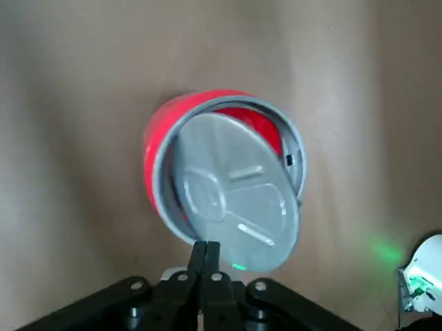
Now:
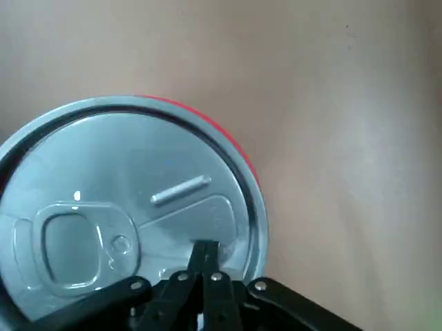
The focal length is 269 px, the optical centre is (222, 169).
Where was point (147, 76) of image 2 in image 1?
[183, 62]
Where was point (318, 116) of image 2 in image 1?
[306, 96]
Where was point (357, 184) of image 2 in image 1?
[328, 145]
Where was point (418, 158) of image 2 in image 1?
[368, 126]
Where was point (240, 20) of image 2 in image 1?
[254, 18]
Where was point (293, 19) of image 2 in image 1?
[292, 20]
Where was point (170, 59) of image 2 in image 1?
[201, 48]
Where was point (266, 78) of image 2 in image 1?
[272, 66]
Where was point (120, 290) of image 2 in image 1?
on the gripper
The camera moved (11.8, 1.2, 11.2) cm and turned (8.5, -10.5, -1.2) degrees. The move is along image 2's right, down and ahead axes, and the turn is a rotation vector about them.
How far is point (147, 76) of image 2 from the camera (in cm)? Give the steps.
Match in image 1: (183, 62)
Lens distortion: small
With the camera's turn undone = (183, 62) rotated by (-8.5, 10.5, 1.2) degrees = (235, 106)
Shift in x = 235 − 147 = 88 px
Pixels from centre = 235 − 222 = 13 px
Depth = (focal length × move right − pixels from centre × move ahead) ÷ shift = (269 × 11.8 − 13 × 11.2) ÷ 88 = (3174.2 − 145.6) ÷ 88 = 3028.6 ÷ 88 = 34.4 cm
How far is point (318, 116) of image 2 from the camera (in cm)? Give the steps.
Match in image 1: (306, 96)
Lens distortion: small
With the camera's turn undone = (306, 96) rotated by (-8.5, 10.5, 1.2) degrees = (362, 136)
Shift in x = 362 − 318 = 44 px
Pixels from centre = 362 − 222 = 140 px
Depth = (focal length × move right − pixels from centre × move ahead) ÷ shift = (269 × 11.8 − 140 × 11.2) ÷ 44 = (3174.2 − 1568) ÷ 44 = 1606.2 ÷ 44 = 36.5 cm
